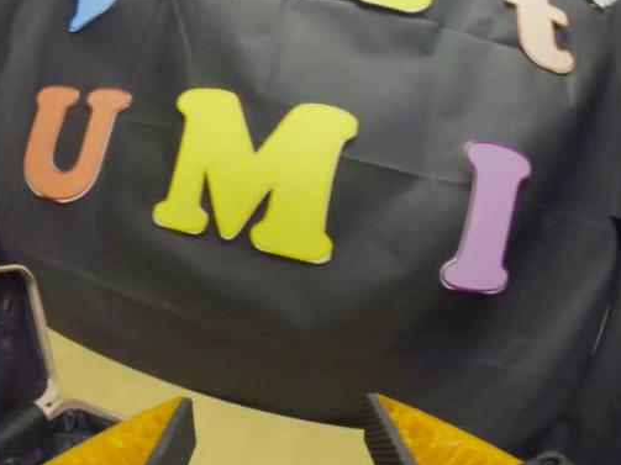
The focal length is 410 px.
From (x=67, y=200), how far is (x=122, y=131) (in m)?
0.24

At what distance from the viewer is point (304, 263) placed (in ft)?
2.60

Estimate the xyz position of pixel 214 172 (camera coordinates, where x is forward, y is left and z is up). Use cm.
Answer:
(80.8, 19.4, 14.4)

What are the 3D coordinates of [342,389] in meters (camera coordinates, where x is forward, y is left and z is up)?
(0.804, -0.075, -0.374)

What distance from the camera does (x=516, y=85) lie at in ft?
2.44

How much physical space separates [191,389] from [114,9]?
1114mm

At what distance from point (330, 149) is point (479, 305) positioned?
46.2 centimetres

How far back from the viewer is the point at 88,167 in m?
0.85

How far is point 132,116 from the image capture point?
2.728 ft

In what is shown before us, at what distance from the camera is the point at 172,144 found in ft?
2.71

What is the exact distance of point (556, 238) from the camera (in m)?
0.75

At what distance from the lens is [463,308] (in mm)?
771

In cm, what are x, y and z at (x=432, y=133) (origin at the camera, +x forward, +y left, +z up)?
(75.9, -24.3, 22.3)

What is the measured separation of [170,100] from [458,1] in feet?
2.31

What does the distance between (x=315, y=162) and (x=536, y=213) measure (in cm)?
47.1

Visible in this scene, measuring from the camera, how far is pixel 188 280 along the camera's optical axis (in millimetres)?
819

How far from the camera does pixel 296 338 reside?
0.80 m

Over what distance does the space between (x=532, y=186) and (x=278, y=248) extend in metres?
0.55
